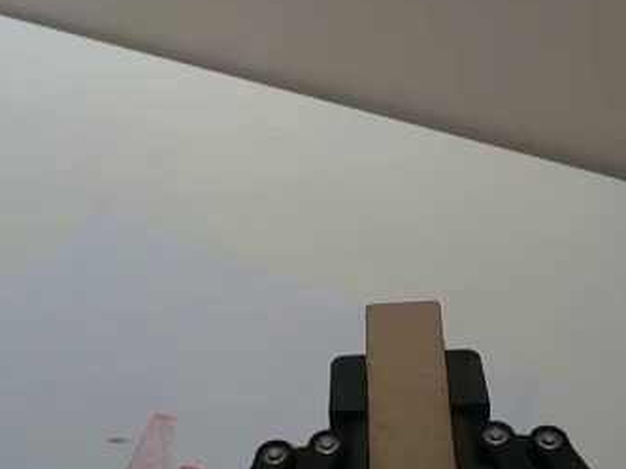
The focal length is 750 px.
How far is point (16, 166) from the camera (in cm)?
36.6
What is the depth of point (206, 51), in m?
0.466
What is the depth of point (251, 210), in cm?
35.7
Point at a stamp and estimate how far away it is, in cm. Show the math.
Location: (408, 383)
Edge pixels: (368, 416), (449, 412)
Span in pixels = √((449 − 368)² + (416 − 412)²) = 81 px
Real span ≈ 1.7 cm
Distance = focal length × real span / span in pixels = 750 × 1.7 / 81 = 15.7 cm
